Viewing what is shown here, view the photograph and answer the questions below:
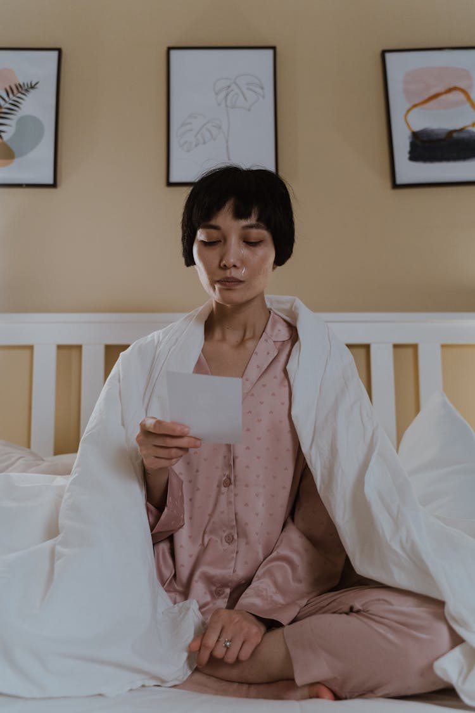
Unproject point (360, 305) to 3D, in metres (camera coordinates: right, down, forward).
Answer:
(0.32, -0.13, 1.65)

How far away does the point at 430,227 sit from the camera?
1.67m

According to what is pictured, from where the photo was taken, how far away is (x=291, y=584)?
100cm

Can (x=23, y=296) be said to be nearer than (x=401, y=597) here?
No

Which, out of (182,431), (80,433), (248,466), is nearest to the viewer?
(182,431)

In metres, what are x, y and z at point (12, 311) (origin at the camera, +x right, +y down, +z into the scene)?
(-0.59, -0.12, 1.67)

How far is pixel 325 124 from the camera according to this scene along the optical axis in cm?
171

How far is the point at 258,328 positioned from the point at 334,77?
2.94 ft

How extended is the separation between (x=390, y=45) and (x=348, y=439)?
1.23 meters

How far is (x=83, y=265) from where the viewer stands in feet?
5.52

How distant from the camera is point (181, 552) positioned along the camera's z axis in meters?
1.05

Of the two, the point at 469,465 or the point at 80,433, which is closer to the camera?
the point at 469,465

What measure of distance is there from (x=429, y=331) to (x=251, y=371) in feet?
2.09

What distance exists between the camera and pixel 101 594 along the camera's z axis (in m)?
0.86

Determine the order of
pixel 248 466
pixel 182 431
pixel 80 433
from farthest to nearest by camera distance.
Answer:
pixel 80 433 > pixel 248 466 > pixel 182 431

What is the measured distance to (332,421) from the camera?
40.5 inches

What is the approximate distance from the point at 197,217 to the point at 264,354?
0.27 m

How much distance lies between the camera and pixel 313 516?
106 centimetres

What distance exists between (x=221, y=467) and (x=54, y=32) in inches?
53.0

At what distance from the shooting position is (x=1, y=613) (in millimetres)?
795

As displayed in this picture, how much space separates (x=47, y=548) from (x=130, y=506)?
0.13 metres

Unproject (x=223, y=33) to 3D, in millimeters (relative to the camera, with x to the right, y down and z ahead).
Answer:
(-37, -872, 1733)

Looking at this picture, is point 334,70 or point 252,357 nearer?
point 252,357
